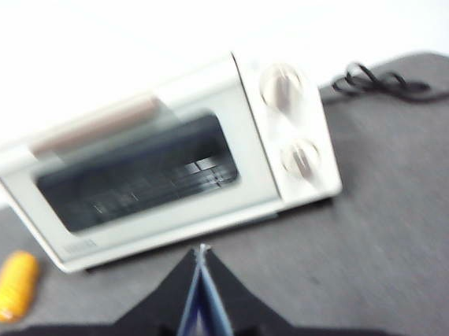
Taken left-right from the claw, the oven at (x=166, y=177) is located 1.6 inches left.
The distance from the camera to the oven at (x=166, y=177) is 15.3 inches.
